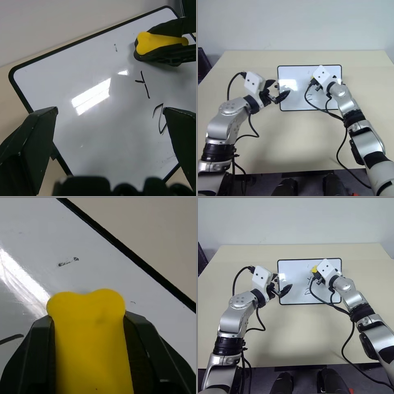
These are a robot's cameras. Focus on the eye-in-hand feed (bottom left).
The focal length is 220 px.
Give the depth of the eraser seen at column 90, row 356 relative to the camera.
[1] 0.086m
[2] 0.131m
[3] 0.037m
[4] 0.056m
1
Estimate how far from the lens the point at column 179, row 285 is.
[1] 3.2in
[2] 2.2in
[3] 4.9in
3
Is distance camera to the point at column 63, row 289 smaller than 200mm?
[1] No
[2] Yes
2
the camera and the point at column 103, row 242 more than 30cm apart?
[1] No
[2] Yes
1
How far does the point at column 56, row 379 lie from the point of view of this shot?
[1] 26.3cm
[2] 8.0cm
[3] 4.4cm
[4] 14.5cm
2
